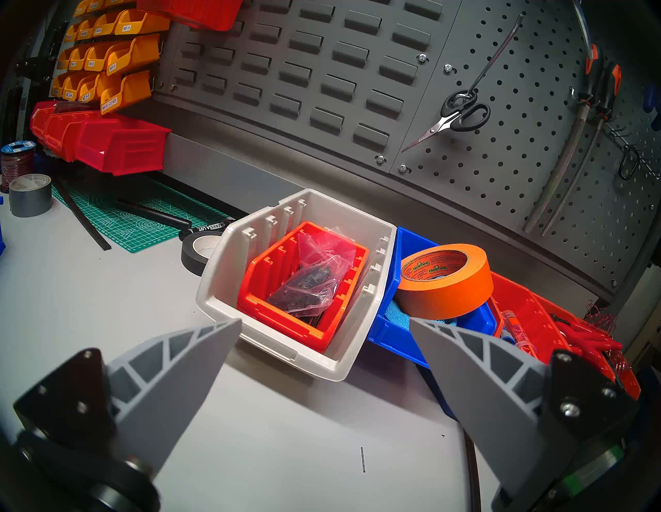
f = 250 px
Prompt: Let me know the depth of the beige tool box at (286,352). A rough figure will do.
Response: Depth: 212mm.

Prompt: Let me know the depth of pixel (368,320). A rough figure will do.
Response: Depth: 200mm.

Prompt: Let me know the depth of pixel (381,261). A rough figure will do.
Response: Depth: 269mm.

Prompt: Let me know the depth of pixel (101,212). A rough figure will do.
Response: Depth: 402mm.

